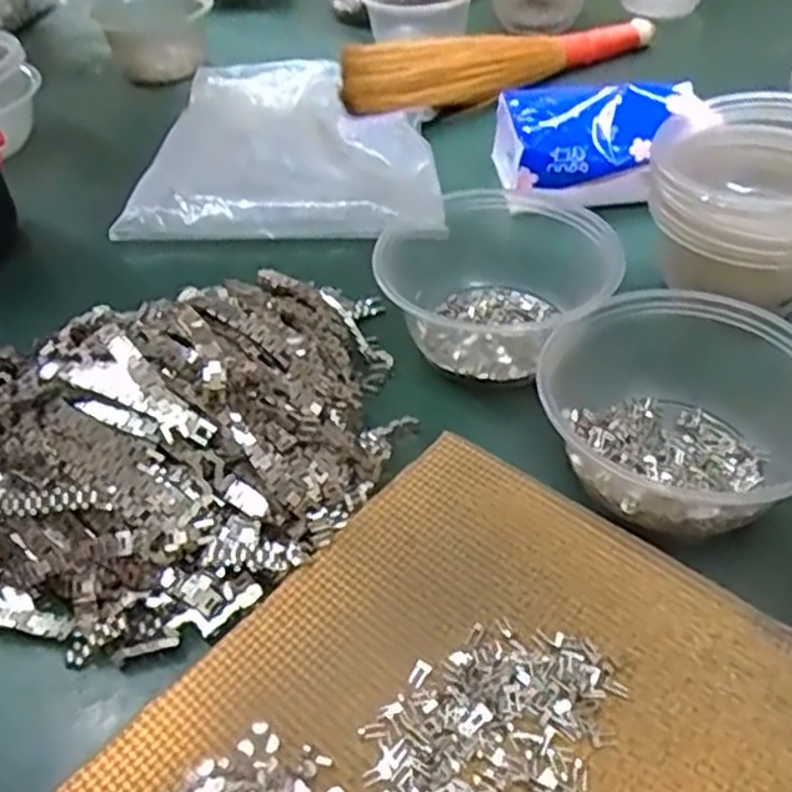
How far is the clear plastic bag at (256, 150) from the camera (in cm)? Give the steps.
Opposite edges: (112, 224), (445, 220)
Real size ≈ 26.7 cm
Size in pixels = √((445 - 112)² + (224 - 220)²) = 333 px
Focal length ≈ 800 px
Distance from the camera = focal length · real size / size in pixels = 800 · 26.7 / 333 = 64.1 cm
